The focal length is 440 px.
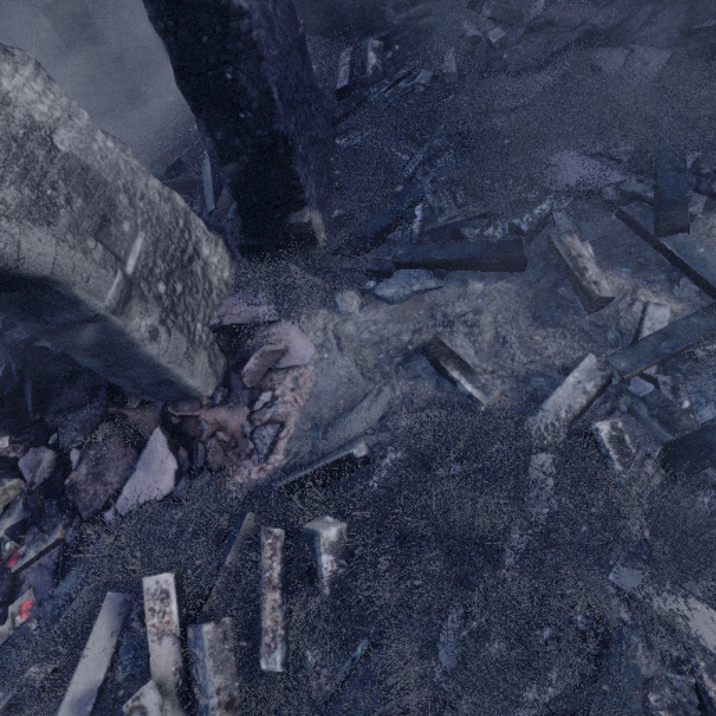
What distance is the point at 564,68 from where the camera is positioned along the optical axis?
16.9 feet

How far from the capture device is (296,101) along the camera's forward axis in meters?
4.31

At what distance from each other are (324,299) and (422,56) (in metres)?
3.96

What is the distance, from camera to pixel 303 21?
7.23 metres

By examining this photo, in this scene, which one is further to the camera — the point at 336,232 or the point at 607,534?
the point at 336,232

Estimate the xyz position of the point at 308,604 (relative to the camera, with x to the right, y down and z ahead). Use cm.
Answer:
(-33, 166, 292)

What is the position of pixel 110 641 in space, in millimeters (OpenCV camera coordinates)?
(-1795, 2057, 3093)

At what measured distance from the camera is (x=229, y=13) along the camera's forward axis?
343 cm

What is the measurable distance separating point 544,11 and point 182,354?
594 cm

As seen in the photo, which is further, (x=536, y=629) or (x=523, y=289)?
(x=523, y=289)

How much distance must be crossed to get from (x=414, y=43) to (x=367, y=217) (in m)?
3.23

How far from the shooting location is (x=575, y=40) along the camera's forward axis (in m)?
5.16

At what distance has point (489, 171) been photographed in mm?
4548

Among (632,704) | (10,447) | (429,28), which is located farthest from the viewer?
(429,28)

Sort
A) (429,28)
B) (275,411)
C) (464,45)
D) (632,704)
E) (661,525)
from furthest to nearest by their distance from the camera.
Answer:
(429,28)
(464,45)
(275,411)
(661,525)
(632,704)

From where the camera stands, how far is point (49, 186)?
279cm

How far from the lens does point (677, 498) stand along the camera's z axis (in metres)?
2.70

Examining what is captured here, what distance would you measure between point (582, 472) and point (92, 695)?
3612mm

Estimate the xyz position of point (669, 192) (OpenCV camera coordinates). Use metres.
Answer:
(2.73, -1.45, 4.02)

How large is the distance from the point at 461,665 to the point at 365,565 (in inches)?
30.8

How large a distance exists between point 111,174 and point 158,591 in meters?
3.03

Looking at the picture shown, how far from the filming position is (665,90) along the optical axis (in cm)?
461

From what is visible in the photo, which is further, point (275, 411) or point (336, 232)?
point (336, 232)
